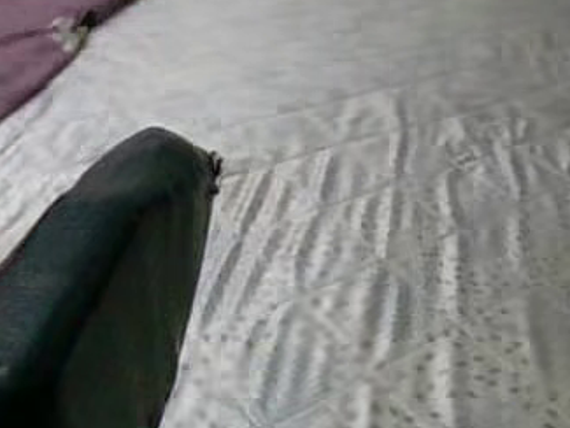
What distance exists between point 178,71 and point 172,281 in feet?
3.004

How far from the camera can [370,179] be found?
79.6 centimetres

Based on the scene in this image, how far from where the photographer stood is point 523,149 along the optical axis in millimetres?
860

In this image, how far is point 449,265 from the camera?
0.687 metres

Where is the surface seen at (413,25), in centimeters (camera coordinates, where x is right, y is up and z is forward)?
(21.1, 31.2, 115.6)

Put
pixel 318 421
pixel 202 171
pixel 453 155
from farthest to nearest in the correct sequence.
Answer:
pixel 453 155, pixel 318 421, pixel 202 171

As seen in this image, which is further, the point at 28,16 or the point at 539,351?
the point at 28,16

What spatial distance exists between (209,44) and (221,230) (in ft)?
1.378

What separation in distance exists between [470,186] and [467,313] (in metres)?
0.200

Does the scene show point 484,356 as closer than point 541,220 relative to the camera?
Yes

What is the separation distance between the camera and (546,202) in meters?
0.778

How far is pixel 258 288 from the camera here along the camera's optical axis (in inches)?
25.85

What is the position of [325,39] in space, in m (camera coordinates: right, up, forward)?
(0.061, 0.268, 1.088)

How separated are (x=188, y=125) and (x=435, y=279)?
0.363 metres

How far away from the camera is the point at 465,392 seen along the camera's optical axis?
57.1 cm

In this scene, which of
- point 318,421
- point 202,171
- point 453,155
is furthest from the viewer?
point 453,155

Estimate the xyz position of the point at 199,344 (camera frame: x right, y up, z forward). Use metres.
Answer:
(-0.066, -0.103, 0.606)

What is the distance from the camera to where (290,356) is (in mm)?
597

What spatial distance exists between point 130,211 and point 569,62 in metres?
1.128

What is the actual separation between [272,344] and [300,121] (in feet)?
1.166

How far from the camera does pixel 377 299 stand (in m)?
0.650

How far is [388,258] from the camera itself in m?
0.693

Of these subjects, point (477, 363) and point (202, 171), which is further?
point (477, 363)
